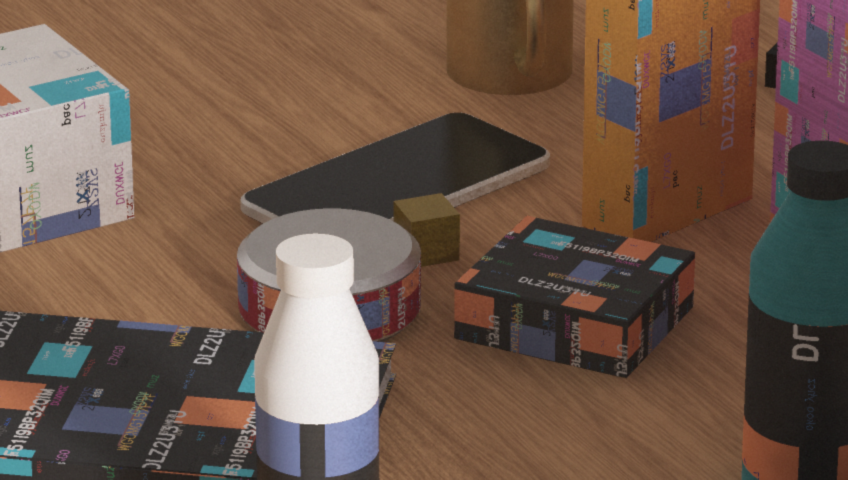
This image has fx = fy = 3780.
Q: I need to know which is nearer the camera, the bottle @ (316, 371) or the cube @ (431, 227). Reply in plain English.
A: The bottle is nearer.
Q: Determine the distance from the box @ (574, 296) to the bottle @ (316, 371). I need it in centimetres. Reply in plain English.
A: Estimated: 27 centimeters.
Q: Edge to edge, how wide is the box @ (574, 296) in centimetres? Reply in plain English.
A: Approximately 10 centimeters.
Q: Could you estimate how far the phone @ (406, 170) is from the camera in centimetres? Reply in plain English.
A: That's 188 centimeters.
